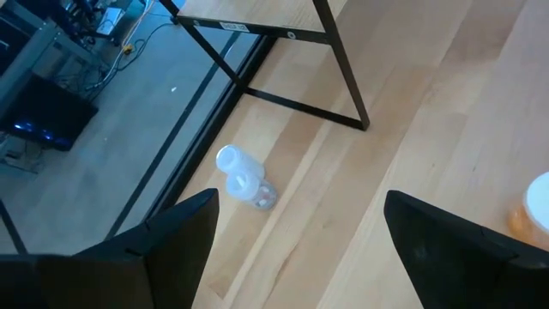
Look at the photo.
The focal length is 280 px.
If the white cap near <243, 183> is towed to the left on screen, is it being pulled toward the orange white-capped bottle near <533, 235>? no
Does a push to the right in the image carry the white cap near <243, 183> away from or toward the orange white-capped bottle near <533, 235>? toward
